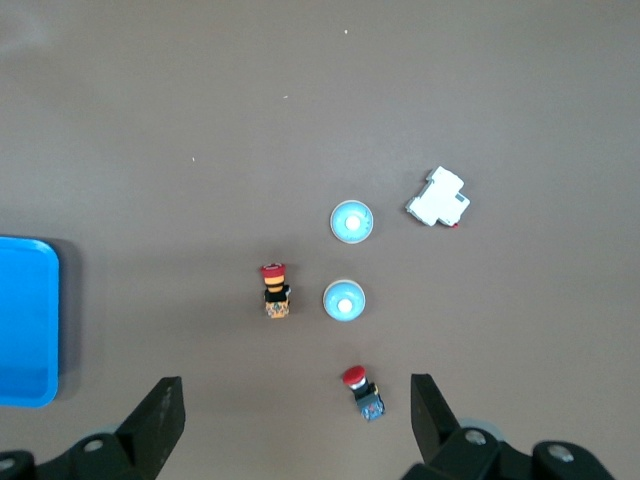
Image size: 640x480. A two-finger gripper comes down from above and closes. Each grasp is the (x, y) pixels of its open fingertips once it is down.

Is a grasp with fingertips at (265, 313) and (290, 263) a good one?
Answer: Yes

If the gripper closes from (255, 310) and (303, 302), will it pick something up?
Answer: Yes

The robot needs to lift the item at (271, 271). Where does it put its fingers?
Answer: [[259, 291], [296, 286]]

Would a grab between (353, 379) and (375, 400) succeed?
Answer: No

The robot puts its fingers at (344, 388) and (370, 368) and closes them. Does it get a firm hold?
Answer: Yes

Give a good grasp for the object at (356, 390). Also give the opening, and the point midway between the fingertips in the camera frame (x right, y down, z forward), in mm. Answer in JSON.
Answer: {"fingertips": [[348, 398], [380, 381]], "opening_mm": 57, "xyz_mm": [67, 233, 607]}

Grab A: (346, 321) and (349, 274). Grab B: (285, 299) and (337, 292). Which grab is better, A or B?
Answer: A

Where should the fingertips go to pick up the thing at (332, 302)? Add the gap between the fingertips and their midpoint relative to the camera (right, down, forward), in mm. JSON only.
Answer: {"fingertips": [[318, 301], [370, 294]], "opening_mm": 80, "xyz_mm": [34, 87, 591]}

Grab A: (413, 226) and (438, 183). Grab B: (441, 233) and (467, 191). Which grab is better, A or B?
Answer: B

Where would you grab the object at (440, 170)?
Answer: [[416, 186], [462, 221]]

